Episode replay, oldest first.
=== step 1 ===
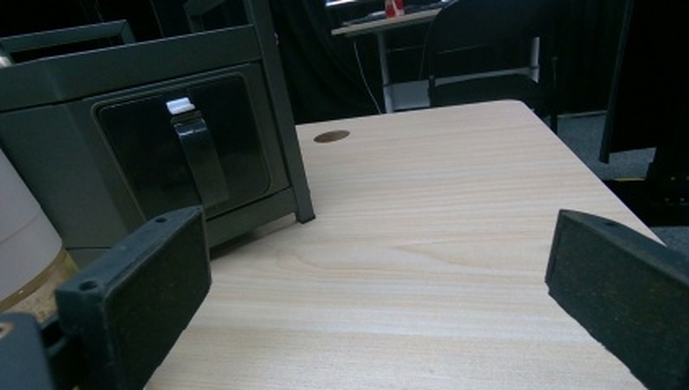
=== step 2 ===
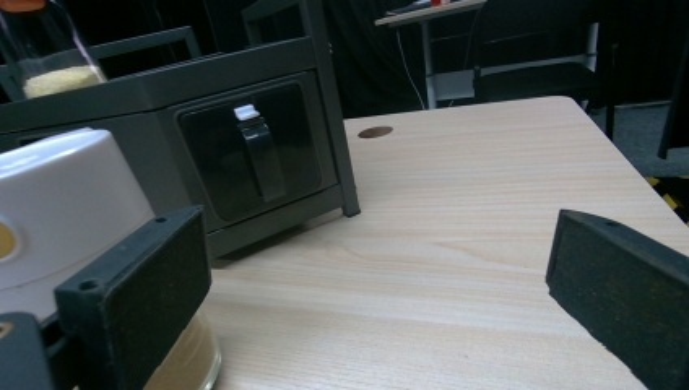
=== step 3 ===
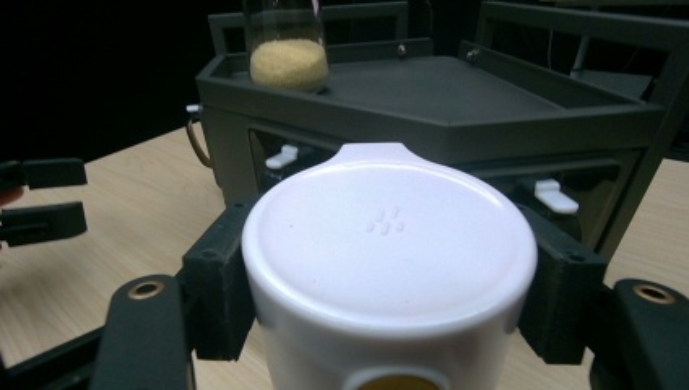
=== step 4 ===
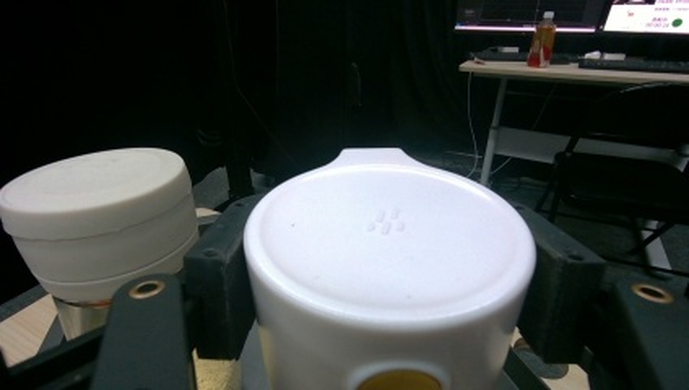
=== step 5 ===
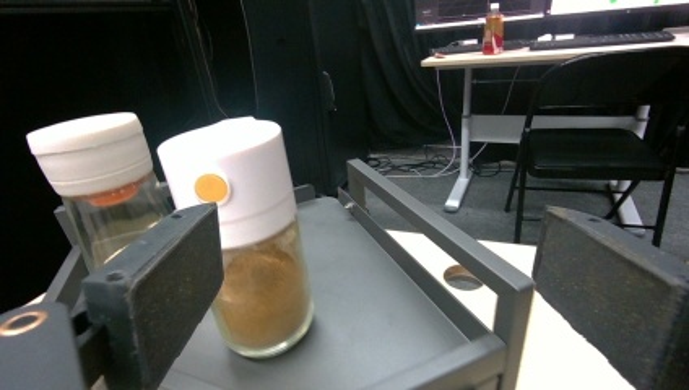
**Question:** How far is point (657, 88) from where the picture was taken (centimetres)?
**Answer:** about 110 centimeters

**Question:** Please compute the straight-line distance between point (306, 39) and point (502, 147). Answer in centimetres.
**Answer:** about 129 centimeters

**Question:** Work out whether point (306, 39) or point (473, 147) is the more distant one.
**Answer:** point (473, 147)

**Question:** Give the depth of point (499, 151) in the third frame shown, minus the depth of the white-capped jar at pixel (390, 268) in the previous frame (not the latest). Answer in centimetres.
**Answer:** 11 centimeters

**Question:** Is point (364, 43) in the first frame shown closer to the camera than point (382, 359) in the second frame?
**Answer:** nope

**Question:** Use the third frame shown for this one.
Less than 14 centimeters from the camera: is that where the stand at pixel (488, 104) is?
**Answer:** nope

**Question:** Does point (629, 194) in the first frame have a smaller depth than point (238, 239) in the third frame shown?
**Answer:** nope

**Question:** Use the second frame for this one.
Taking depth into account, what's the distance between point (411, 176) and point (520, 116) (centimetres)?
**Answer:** about 23 centimeters

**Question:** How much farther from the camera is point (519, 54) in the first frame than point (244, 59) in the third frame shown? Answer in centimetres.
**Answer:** 152 centimeters

